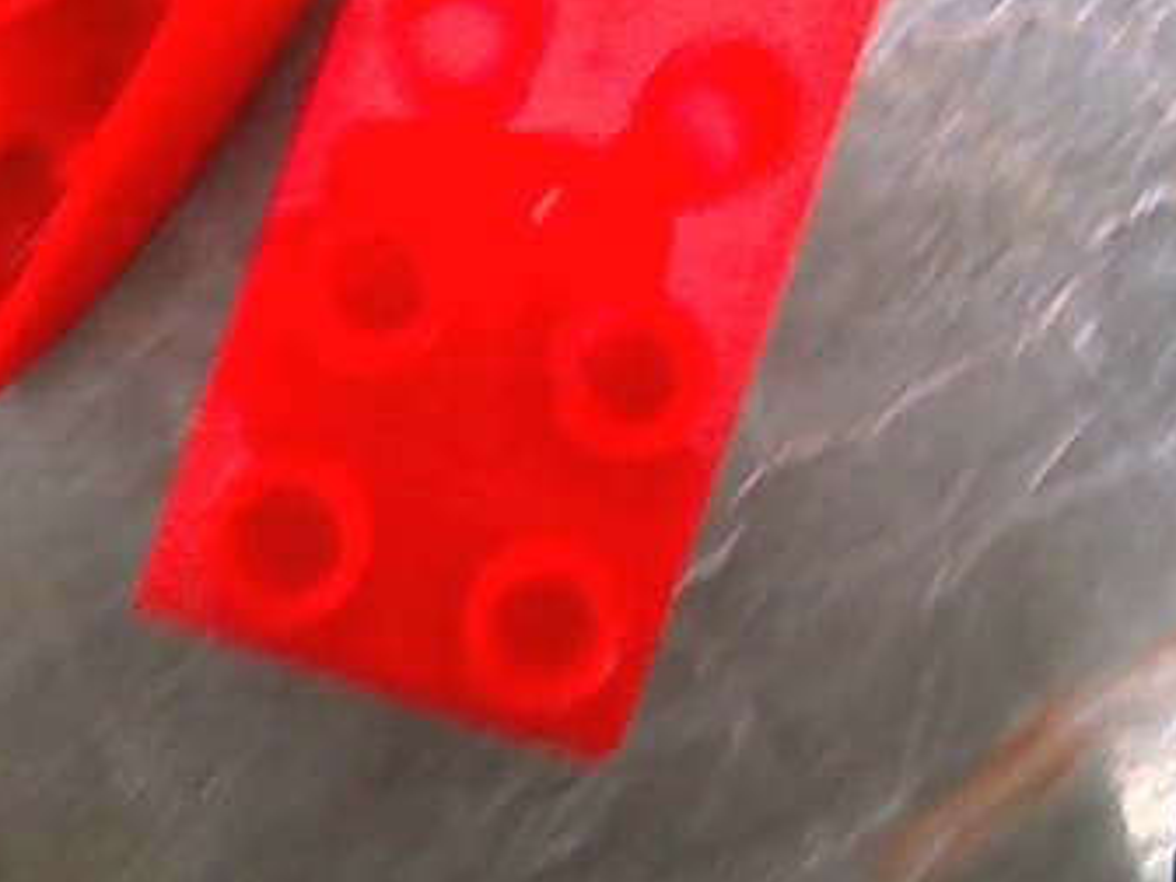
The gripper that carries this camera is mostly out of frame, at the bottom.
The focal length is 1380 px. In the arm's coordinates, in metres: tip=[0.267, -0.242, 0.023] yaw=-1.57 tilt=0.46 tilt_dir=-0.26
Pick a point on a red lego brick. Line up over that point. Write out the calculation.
Red lego brick: at (453, 460)
Spot straight below the gripper: (525, 788)
Offset right in the image ≈ -0.006 m
Offset up in the image ≈ 0.027 m
Image right, in the arm's axes = (cos(yaw), sin(yaw)) = (cos(-1.57), sin(-1.57)) = (0.001, -1.000)
Image up, in the arm's axes = (-sin(yaw), cos(yaw)) = (1.000, 0.001)
Move = offset right · image right + offset up · image up = -0.006 · (0.001, -1.000) + 0.027 · (1.000, 0.001) = (0.027, 0.006) m
Goal = tip + move = (0.267, -0.242) + (0.027, 0.006) = (0.294, -0.236) m
Distance to move = √(0.027² + 0.006²) = 0.028 m
Lined up before the move (within 0.02 m)? 0.028 ≥ 0.02, so no
